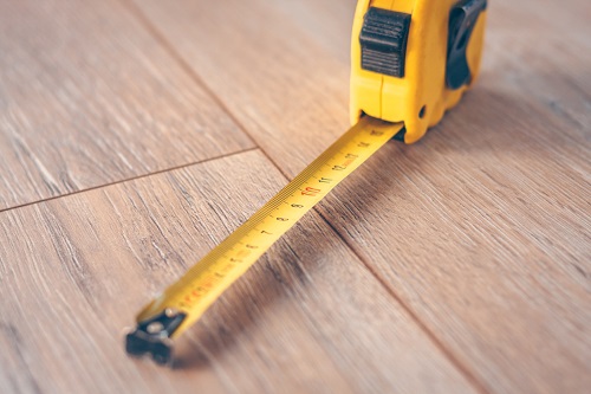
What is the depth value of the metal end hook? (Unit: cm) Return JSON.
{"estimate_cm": 36.1}
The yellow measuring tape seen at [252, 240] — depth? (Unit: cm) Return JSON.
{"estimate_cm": 39.8}
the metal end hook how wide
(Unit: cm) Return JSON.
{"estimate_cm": 1.7}
